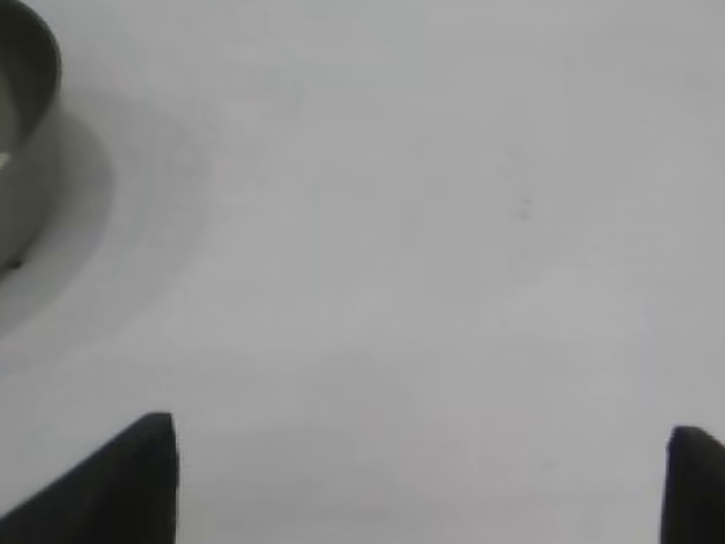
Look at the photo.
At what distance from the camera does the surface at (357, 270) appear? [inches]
17.6 in
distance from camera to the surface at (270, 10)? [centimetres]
61.5 cm
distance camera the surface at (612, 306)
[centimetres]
41.8 cm
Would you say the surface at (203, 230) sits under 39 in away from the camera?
yes
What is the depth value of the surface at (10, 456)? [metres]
0.389 m
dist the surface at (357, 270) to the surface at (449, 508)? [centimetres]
14.1 cm
